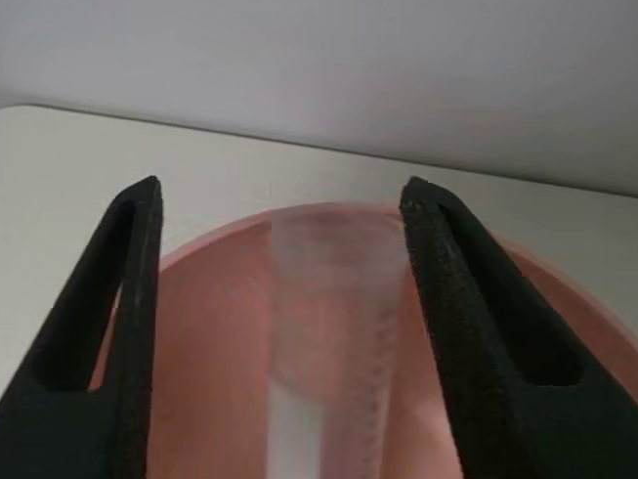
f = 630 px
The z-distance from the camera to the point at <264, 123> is 10 in.
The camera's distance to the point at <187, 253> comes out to 6 in.
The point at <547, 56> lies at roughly 8 in from the camera.
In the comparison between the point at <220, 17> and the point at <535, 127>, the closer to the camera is the point at <220, 17>.
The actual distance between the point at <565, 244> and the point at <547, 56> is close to 3 in.
